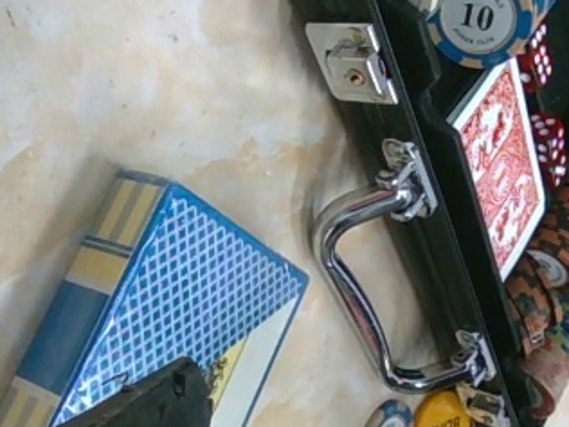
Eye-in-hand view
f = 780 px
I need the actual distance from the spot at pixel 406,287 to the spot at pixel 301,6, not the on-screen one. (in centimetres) around 13.5 cm
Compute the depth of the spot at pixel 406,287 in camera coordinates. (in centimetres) around 32.8 cm
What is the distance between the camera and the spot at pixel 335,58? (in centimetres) around 23.7 cm
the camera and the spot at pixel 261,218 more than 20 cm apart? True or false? true
